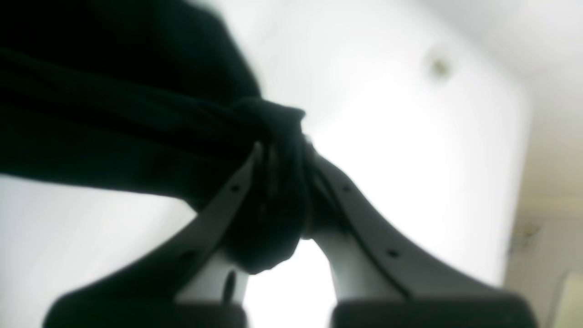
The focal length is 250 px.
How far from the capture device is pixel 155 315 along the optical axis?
38 millimetres

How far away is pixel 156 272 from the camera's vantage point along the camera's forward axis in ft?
0.169

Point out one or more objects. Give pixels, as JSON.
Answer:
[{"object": "T-shirt", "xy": [114, 127]}]

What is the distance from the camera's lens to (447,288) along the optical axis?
0.048m

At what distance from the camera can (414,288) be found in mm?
47

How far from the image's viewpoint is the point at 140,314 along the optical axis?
3.8cm
